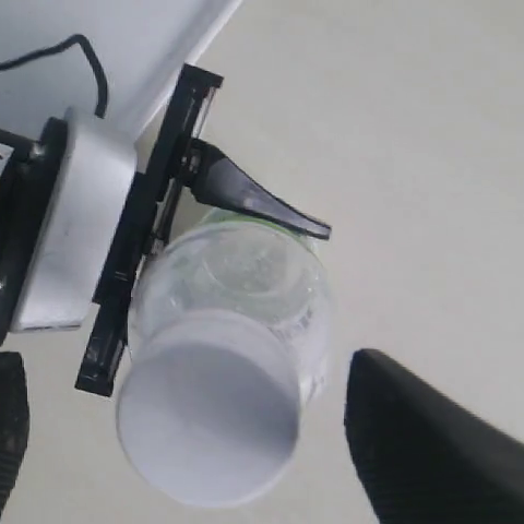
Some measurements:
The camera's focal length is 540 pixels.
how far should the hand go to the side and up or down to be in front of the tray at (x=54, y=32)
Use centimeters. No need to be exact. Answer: Left 8 centimetres; up 8 centimetres.
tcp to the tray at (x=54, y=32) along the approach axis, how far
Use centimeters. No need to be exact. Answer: Roughly 29 centimetres.
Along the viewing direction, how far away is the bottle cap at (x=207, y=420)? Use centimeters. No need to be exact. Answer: Roughly 11 centimetres.
